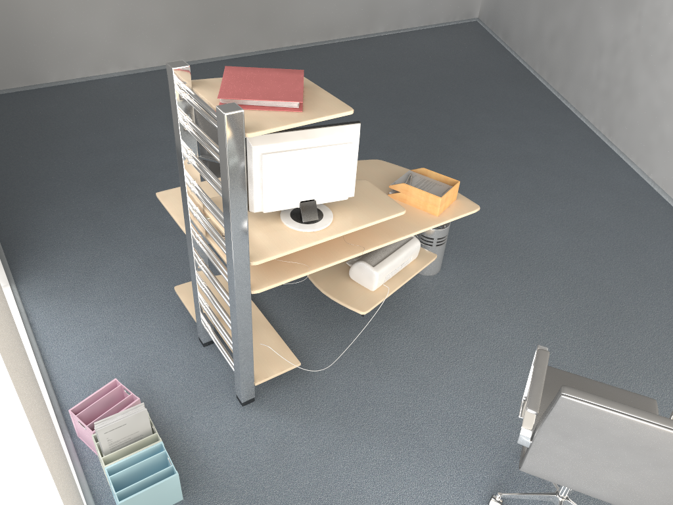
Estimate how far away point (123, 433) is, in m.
2.512
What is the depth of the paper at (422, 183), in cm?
316.5
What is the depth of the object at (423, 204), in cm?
318.9
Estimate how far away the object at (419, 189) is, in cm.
315.5
